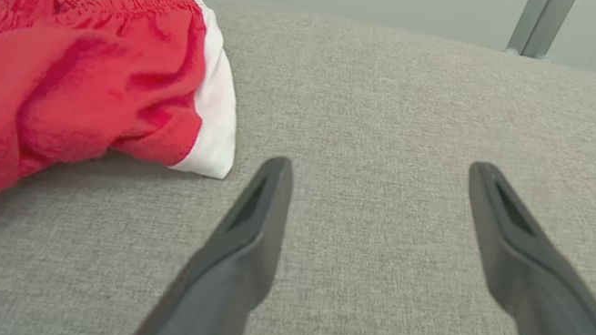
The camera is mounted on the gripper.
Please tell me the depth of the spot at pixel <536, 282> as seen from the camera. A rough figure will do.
It's 7 centimeters away.
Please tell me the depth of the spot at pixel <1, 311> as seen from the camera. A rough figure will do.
It's 17 centimeters away.
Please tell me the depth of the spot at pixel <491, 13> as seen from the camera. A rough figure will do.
It's 64 centimeters away.
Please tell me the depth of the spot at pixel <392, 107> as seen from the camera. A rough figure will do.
It's 27 centimeters away.
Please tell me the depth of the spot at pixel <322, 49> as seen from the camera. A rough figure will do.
It's 32 centimeters away.
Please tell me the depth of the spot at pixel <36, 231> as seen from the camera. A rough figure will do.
It's 19 centimeters away.
